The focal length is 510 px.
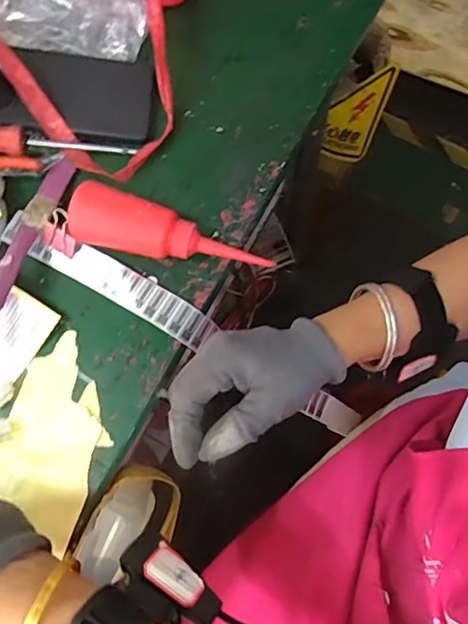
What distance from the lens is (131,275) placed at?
0.440 meters

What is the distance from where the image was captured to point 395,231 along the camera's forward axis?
1221mm

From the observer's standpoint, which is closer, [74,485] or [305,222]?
[74,485]

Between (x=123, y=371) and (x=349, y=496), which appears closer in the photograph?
(x=123, y=371)

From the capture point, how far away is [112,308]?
43.7cm

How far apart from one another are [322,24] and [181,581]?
49.5 centimetres

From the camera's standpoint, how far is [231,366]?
1.068ft

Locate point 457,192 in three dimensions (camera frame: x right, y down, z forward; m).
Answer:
(0.565, -0.300, 1.306)

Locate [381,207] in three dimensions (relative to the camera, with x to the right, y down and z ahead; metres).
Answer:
(0.350, -0.246, 1.235)

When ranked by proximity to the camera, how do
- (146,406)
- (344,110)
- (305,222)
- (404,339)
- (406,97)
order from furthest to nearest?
(406,97)
(305,222)
(344,110)
(146,406)
(404,339)

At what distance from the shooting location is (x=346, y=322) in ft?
1.180

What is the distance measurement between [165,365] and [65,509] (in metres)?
0.137

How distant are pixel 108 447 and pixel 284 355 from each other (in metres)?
0.172

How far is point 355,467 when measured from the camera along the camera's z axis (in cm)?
49.2

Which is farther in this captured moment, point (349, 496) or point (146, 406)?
point (349, 496)

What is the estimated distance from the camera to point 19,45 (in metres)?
0.475

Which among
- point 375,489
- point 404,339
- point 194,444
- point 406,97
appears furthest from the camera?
point 406,97

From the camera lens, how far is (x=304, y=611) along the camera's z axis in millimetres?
456

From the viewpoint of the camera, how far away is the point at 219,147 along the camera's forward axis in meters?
0.476

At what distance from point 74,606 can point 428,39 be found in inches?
56.32

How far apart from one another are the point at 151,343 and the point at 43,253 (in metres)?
0.127

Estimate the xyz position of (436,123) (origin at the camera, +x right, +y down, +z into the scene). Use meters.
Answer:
(0.521, -0.483, 1.346)

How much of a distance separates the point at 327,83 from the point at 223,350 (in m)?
0.305
